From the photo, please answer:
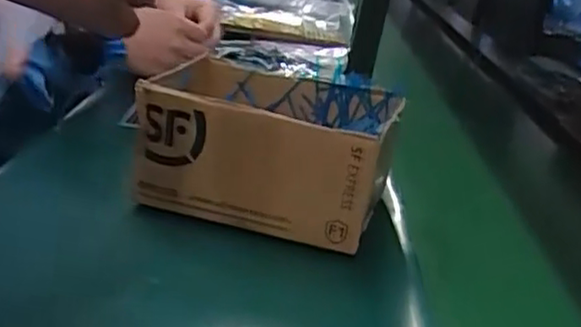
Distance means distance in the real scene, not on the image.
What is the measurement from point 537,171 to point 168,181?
2.413 feet

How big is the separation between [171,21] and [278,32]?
1.699 feet

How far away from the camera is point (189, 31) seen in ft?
2.69

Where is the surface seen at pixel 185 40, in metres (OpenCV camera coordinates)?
(-0.123, -0.146, 0.814)

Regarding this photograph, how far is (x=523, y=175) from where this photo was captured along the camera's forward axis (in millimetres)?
1110

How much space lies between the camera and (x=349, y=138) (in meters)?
0.50

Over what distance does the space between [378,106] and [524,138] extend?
610 millimetres

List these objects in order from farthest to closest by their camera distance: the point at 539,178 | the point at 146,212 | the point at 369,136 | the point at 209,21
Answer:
the point at 539,178, the point at 209,21, the point at 146,212, the point at 369,136

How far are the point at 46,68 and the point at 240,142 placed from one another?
0.32 meters

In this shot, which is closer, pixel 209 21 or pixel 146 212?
pixel 146 212

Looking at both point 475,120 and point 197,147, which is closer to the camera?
point 197,147

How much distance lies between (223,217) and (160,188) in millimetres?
57

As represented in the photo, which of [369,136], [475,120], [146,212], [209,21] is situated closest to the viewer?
[369,136]

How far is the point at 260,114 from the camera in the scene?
0.52 m

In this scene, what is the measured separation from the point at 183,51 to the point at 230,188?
33.4 cm

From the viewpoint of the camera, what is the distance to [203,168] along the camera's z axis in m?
0.54

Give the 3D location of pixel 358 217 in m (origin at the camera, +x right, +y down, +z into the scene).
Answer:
(0.054, 0.043, 0.522)

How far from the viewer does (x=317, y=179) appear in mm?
516

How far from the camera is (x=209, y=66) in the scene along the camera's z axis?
686 mm

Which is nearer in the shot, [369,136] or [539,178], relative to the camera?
[369,136]

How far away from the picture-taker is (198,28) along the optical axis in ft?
2.82

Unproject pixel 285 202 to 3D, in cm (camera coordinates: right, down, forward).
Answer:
(-0.4, 3.1, 53.1)

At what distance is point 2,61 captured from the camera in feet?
1.44
